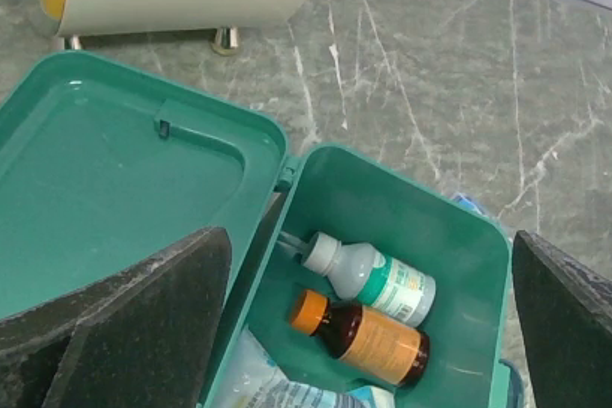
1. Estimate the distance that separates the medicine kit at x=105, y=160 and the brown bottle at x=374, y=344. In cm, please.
~21.1 centimetres
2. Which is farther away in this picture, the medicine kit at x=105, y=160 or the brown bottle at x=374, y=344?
the brown bottle
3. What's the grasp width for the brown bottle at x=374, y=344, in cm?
~4.0 centimetres
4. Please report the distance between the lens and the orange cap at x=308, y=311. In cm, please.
~40.2 centimetres
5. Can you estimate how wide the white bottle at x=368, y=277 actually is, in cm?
~3.8 centimetres
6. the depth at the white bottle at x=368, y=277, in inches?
~16.8 inches
